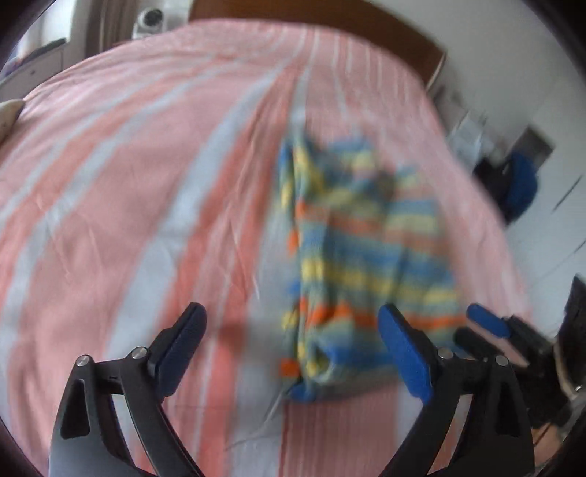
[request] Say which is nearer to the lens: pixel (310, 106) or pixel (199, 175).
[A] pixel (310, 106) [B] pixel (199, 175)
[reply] B
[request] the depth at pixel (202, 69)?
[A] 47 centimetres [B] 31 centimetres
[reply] B
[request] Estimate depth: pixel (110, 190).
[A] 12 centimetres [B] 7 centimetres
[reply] A
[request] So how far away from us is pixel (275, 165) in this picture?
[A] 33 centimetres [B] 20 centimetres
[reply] B
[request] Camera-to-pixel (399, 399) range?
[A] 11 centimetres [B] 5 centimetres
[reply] A
